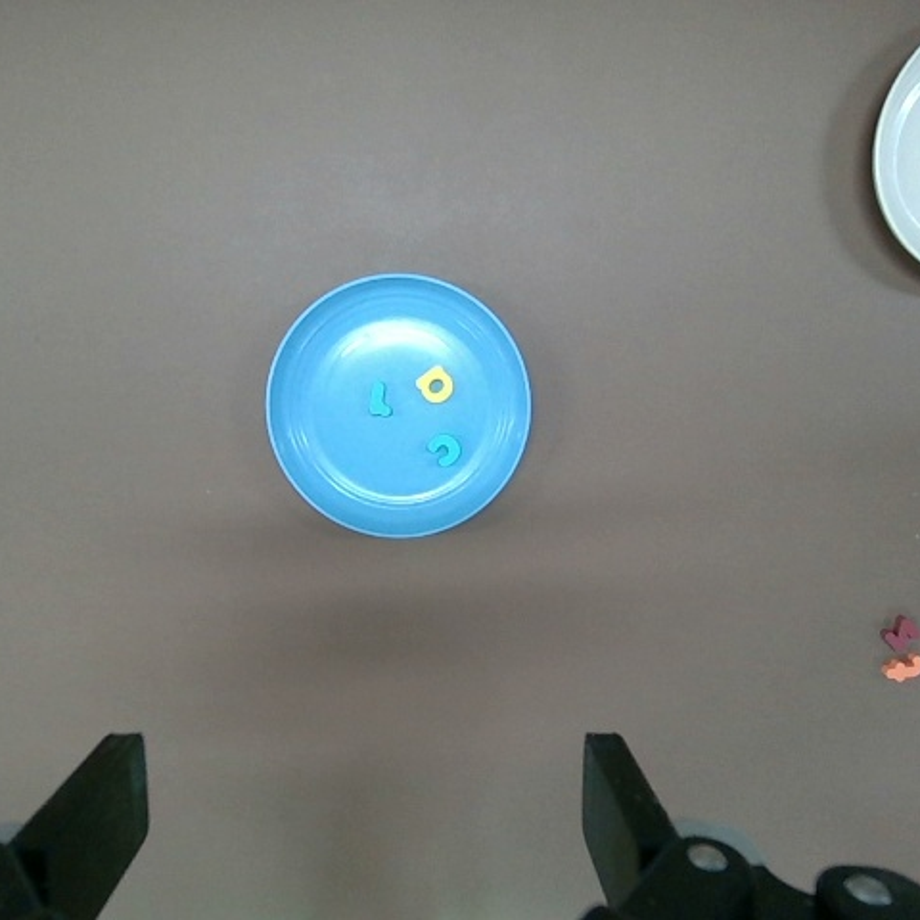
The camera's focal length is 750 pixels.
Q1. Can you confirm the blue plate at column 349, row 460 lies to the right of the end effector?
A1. no

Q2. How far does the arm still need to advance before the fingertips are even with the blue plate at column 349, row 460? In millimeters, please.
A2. Estimated 418mm.

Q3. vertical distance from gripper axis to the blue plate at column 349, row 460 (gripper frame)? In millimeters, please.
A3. About 32mm up.

